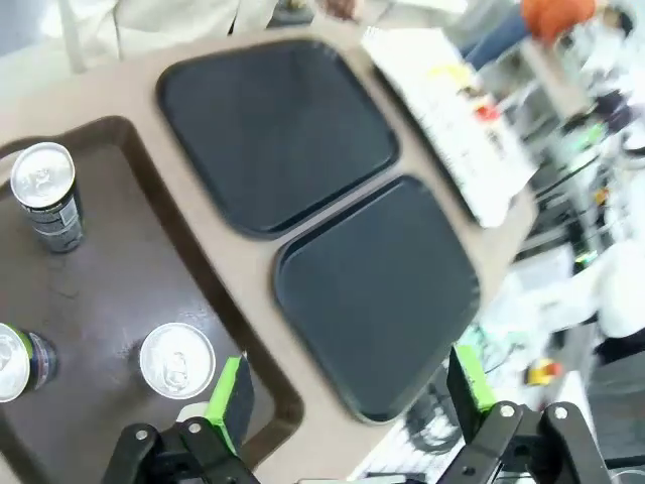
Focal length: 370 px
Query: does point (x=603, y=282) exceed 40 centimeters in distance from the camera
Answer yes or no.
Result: yes
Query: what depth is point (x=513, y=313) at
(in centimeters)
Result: 86.0 centimeters
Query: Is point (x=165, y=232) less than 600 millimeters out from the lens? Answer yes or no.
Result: yes
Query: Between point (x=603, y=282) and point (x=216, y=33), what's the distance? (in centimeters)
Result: 90.3 centimeters
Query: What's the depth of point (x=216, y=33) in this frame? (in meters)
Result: 0.472 meters
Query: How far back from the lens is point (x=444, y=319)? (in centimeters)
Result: 54.3 centimeters
